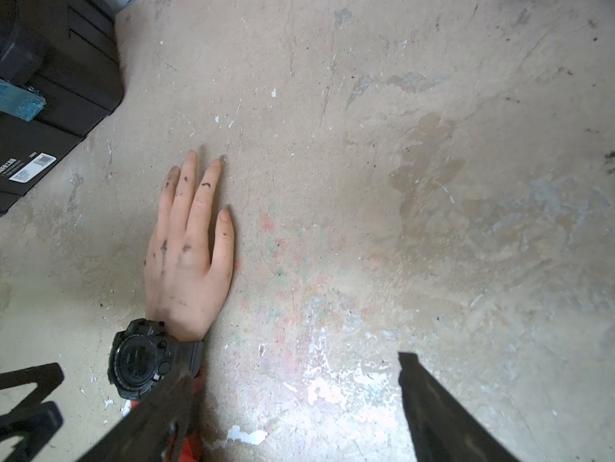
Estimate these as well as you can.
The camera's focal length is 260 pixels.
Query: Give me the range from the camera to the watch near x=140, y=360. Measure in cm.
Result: 19.6
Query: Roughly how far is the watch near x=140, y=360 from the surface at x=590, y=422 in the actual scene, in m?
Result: 0.288
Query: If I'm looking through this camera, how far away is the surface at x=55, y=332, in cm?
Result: 34.8
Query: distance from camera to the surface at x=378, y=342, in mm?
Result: 192
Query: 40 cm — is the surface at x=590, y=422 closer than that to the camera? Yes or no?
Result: yes
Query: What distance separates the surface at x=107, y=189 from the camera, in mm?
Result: 343
